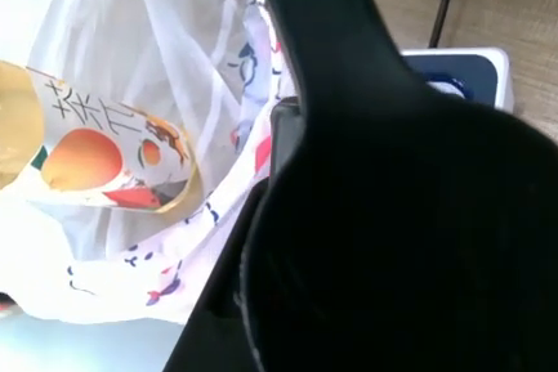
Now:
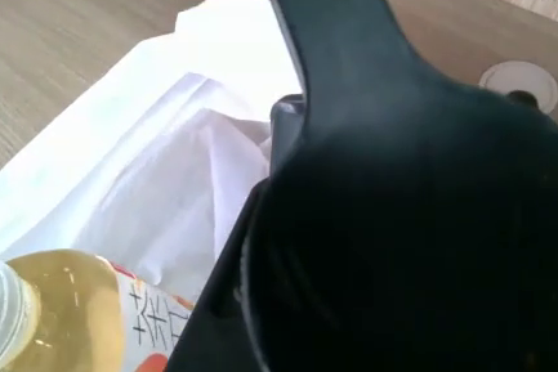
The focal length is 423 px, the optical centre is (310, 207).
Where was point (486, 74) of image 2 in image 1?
out of view
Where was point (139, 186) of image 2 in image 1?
[93, 41]
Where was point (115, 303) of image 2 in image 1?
[29, 90]
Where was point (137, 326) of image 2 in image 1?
[58, 105]
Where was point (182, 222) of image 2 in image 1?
[141, 63]
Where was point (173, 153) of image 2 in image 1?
[111, 4]
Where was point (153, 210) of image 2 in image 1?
[116, 61]
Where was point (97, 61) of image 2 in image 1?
out of view
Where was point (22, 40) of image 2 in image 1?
out of view
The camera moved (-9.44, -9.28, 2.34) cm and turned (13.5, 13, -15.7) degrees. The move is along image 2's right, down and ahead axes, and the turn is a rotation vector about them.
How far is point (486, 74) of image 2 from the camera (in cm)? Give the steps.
In image 1: out of view, so can't triangulate
Estimated depth ≈ 33.2 cm
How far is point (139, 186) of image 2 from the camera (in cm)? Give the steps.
In image 1: (93, 41)
Lens distortion: small
With the camera's turn undone = (93, 41) rotated by (-13.5, -13, 15.7) degrees = (26, 65)
Disparity in y = 65 − 186 = -121 px
Pixels from centre = 65 − 207 = -142 px
Depth = (focal length × move down − pixels from centre × move ahead) ÷ disparity = (423 × (-9.28) − (-142) × 2.34) ÷ (-121) = (-3925.44 − (-332.28)) ÷ (-121) = -3593.16 ÷ (-121) = 29.7 cm
